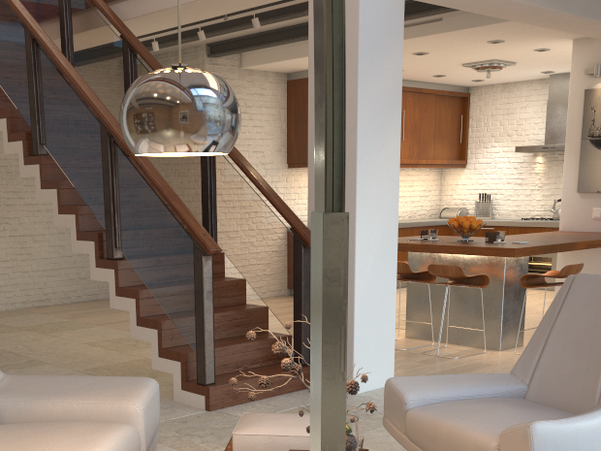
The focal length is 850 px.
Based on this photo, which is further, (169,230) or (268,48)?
(268,48)

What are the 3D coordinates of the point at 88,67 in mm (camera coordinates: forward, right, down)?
(7835, -1899, -1387)

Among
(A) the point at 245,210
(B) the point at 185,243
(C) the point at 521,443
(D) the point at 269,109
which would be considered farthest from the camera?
(D) the point at 269,109

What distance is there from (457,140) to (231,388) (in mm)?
8578

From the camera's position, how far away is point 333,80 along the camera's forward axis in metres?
0.51

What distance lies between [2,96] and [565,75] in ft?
25.0

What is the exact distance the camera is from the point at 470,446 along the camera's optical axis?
340cm

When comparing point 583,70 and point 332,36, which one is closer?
point 332,36

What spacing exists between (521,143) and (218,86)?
1103 cm

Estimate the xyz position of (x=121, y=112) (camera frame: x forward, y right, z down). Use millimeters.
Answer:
(2244, -462, -285)

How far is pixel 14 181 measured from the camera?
10.2 metres

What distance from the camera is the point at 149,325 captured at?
18.9 ft

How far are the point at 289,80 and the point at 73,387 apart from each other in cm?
786

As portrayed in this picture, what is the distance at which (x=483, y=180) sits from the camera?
43.1ft

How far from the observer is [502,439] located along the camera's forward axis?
10.7 feet

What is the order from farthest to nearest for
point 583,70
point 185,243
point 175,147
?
point 583,70, point 185,243, point 175,147

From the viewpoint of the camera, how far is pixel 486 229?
1242cm

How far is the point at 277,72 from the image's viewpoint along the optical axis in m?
11.1

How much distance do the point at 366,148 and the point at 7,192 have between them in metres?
5.86

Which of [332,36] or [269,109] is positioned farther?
[269,109]

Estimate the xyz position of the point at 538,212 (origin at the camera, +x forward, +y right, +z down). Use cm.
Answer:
(1252, 335, -13)

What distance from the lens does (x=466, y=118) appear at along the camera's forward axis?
13.3 meters

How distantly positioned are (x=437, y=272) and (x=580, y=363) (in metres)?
3.36
